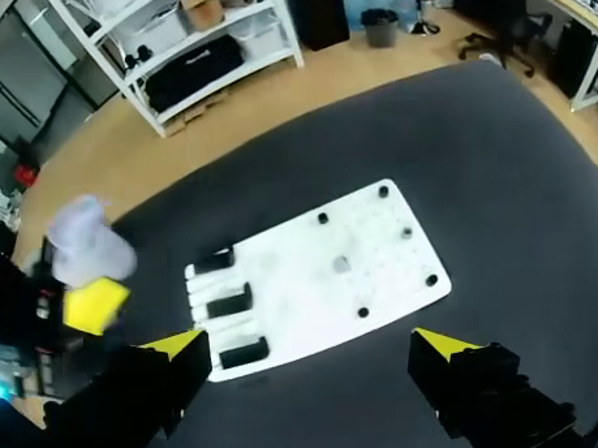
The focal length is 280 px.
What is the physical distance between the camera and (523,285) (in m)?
0.23

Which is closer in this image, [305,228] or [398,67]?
[305,228]

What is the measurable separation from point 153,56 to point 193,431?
1.93 meters

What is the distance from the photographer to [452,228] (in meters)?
0.29

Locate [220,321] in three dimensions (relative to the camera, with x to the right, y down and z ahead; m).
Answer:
(-0.096, 0.116, 0.310)

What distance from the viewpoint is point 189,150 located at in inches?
65.74

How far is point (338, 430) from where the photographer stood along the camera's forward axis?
0.23m

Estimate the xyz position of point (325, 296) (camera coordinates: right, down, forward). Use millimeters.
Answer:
(28, 78, 291)

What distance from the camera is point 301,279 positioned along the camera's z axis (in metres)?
0.31

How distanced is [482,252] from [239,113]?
1.72 meters

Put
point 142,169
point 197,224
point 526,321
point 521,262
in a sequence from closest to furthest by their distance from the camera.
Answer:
1. point 526,321
2. point 521,262
3. point 197,224
4. point 142,169

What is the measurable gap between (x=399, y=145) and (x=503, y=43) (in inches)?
78.40

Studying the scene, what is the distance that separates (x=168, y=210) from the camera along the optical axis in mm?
429

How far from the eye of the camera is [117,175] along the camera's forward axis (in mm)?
1841

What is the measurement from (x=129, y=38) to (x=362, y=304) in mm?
2223

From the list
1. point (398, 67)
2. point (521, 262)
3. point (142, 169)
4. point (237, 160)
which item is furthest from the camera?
point (142, 169)

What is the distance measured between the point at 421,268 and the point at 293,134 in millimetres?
278

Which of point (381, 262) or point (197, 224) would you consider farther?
point (197, 224)

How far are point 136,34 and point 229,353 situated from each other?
1.81m

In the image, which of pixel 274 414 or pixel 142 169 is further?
pixel 142 169

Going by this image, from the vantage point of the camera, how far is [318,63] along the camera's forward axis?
1748mm

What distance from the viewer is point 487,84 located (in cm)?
37.3

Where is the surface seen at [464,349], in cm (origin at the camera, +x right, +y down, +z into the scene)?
(5.6, 4.3, 7.4)
